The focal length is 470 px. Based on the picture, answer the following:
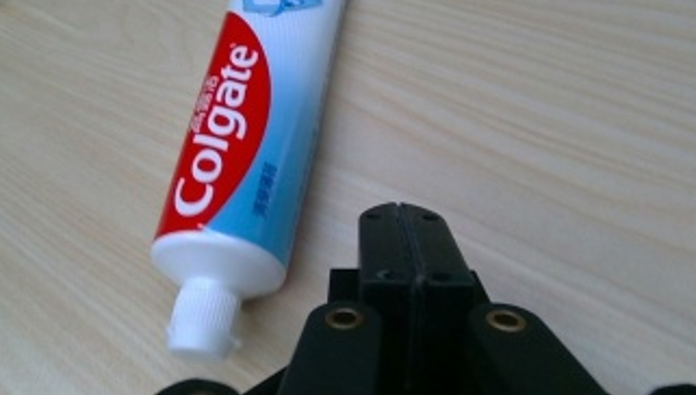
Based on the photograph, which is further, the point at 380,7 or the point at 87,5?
the point at 87,5

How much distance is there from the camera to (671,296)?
138 millimetres

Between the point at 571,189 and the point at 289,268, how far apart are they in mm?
98

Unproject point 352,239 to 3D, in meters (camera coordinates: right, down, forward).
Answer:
(0.001, 0.014, 0.159)

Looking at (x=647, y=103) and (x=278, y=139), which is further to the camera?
(x=647, y=103)

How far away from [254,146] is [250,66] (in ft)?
0.120

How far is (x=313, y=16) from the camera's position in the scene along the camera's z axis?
0.181m

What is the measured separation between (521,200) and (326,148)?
7.2cm

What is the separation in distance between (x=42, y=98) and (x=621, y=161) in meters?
0.237

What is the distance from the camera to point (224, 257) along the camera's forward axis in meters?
0.124

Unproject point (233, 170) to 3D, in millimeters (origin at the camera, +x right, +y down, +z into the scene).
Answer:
(-33, -8, 135)

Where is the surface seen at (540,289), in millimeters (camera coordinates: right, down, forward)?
(59, 28, 144)

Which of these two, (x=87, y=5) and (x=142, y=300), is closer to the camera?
(x=142, y=300)

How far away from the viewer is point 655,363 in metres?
0.129

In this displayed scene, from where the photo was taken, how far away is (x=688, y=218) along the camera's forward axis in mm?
149

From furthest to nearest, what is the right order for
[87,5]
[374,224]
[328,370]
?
1. [87,5]
2. [374,224]
3. [328,370]

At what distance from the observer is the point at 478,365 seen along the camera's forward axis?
6.5cm

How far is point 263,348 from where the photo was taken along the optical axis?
0.472 ft

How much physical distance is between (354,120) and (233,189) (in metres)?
0.069

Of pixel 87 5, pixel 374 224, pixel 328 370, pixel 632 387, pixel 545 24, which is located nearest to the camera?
pixel 328 370

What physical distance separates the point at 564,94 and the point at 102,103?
0.622 feet

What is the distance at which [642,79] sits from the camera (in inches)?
7.02

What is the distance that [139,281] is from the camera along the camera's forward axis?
16.0 centimetres
